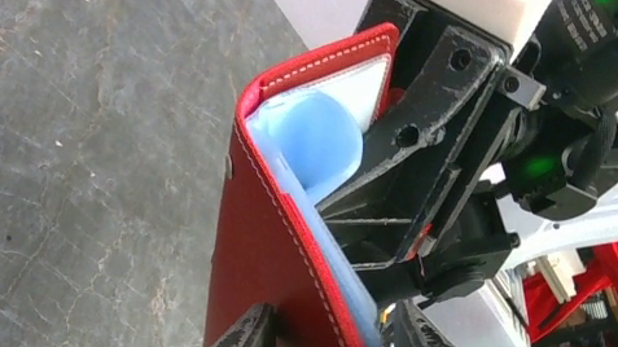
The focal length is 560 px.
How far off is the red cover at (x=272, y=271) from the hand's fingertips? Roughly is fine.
The red cover at (x=272, y=271) is 2 cm away.
